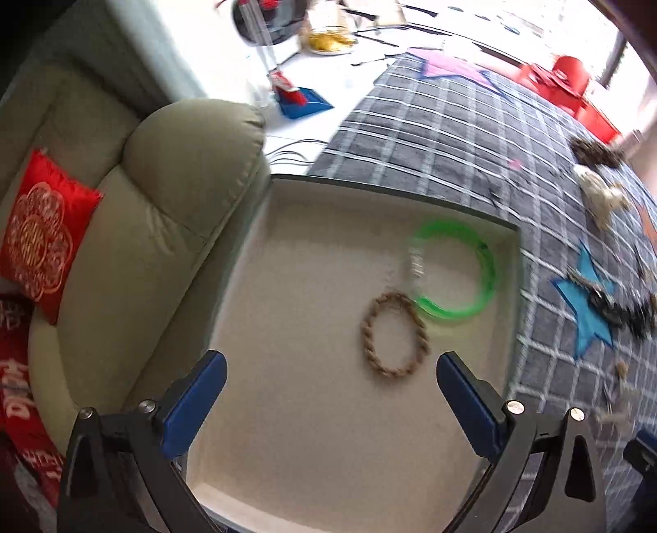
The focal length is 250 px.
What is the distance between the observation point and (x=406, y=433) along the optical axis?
15.7 cm

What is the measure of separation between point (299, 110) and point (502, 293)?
117.6 centimetres

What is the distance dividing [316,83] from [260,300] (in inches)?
56.69

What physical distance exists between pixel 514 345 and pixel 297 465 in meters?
0.184

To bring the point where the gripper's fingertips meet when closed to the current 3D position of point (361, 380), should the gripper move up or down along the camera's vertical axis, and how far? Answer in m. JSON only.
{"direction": "down", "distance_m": 0.038}

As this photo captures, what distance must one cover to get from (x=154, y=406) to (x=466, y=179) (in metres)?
0.283

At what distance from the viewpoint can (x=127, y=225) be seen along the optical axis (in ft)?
1.154

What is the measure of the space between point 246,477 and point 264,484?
0.052 ft

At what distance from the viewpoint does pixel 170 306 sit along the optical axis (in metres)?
0.407

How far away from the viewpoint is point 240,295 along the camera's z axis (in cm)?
19.1

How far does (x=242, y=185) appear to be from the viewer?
386 millimetres

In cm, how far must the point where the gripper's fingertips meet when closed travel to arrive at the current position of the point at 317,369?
5.7

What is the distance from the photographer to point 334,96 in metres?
1.051

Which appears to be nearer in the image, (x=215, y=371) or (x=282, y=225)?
(x=215, y=371)

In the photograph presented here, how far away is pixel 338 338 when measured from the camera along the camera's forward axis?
0.182 metres

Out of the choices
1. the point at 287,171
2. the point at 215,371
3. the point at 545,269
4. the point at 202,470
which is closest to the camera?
the point at 215,371

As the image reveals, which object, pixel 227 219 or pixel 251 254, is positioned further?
pixel 227 219

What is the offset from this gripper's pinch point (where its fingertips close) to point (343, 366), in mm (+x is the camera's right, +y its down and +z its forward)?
(9, 28, 45)

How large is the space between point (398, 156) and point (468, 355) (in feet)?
0.641

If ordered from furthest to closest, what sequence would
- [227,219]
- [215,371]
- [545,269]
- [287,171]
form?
[287,171] → [227,219] → [545,269] → [215,371]

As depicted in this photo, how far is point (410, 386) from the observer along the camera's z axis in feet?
0.546

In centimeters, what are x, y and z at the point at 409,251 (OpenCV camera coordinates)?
(6.2, -2.3, 19.3)

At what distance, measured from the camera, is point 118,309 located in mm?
338

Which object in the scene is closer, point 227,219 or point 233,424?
point 233,424

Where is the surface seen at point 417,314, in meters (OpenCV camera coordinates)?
(0.063, 0.025, 0.178)

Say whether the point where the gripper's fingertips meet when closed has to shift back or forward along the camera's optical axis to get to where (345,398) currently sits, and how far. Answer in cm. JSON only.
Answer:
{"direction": "forward", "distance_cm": 3.9}

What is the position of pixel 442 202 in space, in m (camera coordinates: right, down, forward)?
(0.083, -0.058, 0.171)
